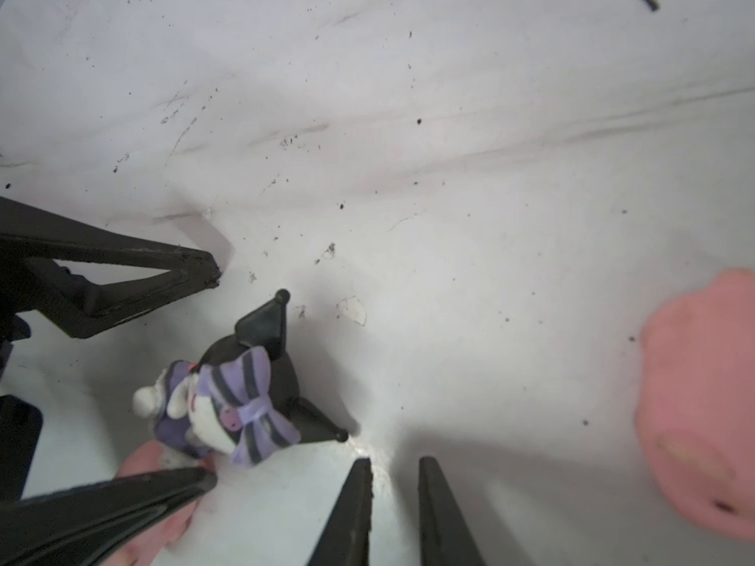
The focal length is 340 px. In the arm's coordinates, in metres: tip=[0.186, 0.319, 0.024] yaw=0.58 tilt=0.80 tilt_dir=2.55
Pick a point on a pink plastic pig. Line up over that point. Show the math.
Pink plastic pig: at (741, 427)
Where the gripper would land: (403, 463)
Gap right in the image: about 0.075 m
Gap up in the image: about 0.016 m
Image right, in the arm's axes = (cos(yaw), sin(yaw)) = (cos(0.58), sin(0.58)) = (0.836, 0.548)
Image up, in the arm's axes = (-sin(yaw), cos(yaw)) = (-0.548, 0.836)
Move = gap right * image right + gap up * image up = 0.075 * (0.836, 0.548) + 0.016 * (-0.548, 0.836) = (0.054, 0.054) m
New position = tip + move = (0.186, 0.319) + (0.054, 0.054) = (0.240, 0.373) m
Length of the move = sqrt(0.054^2 + 0.054^2) = 0.076 m
Already lined up (within 0.02 m)? 0.076 >= 0.02, so no
